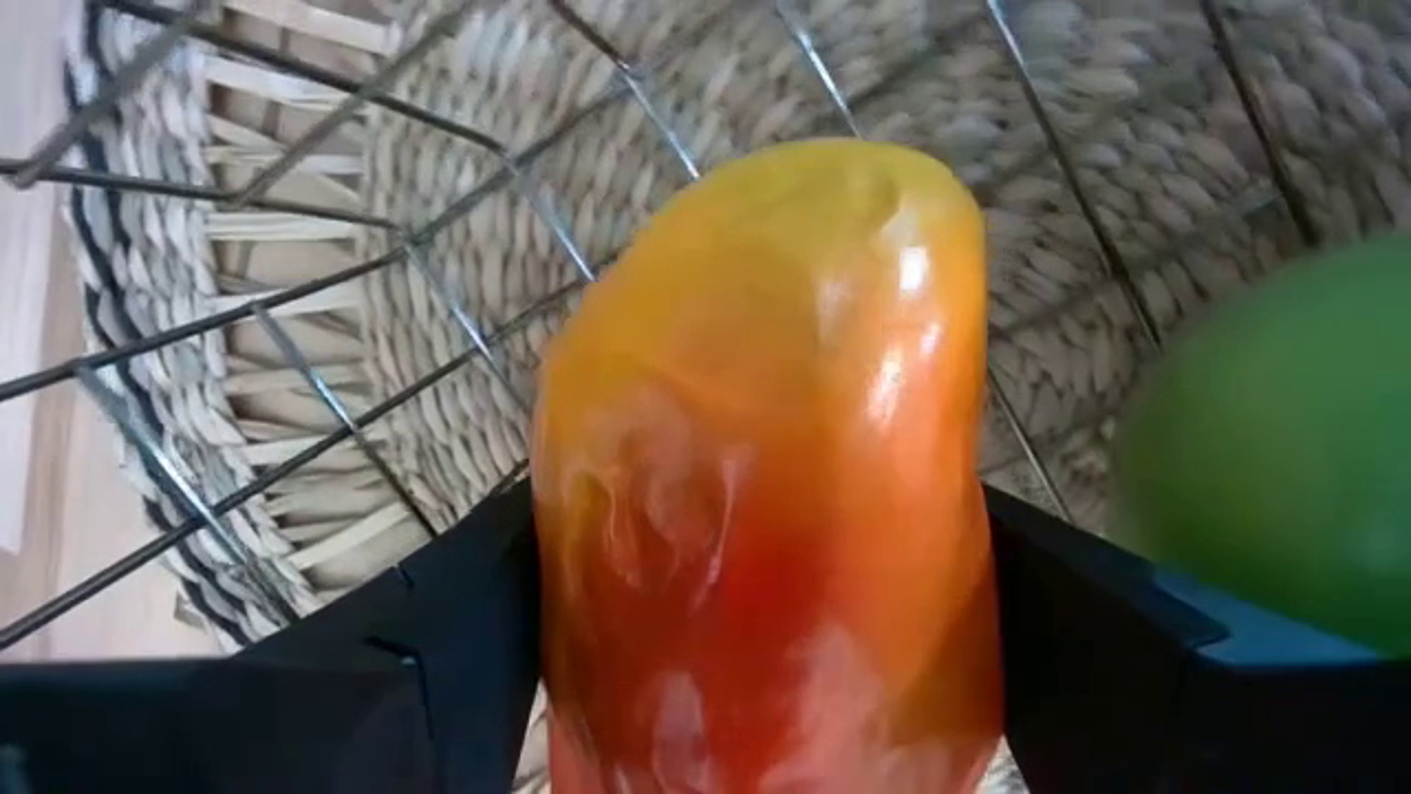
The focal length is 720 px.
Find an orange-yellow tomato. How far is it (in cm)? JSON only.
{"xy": [772, 627], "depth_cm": 7.2}
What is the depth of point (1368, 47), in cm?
12.7
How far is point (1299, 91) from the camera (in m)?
0.130
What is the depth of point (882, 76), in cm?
13.6
